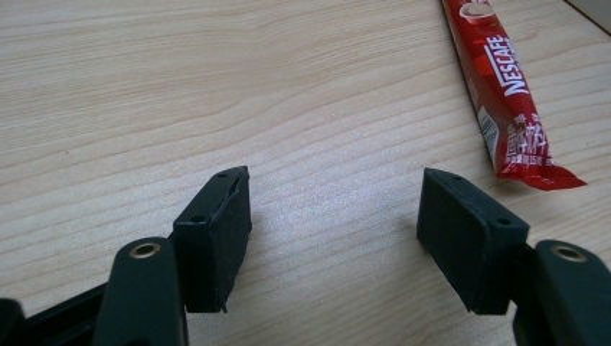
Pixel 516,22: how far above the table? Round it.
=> 0 cm
